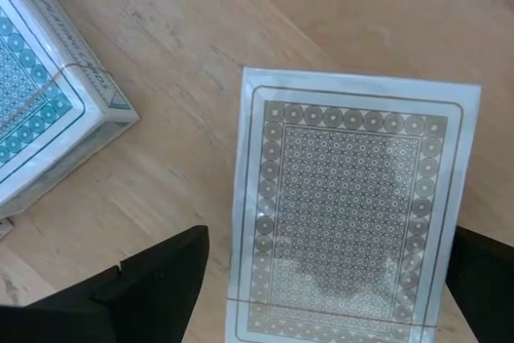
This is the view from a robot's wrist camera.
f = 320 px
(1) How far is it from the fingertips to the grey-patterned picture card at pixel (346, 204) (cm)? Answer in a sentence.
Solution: Right now, the grey-patterned picture card at pixel (346, 204) is 2.4 centimetres from the gripper tips.
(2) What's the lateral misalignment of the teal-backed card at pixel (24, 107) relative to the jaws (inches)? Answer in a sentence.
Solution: Measured sideways from the fingers, the position of the teal-backed card at pixel (24, 107) is 3.7 inches to the left.
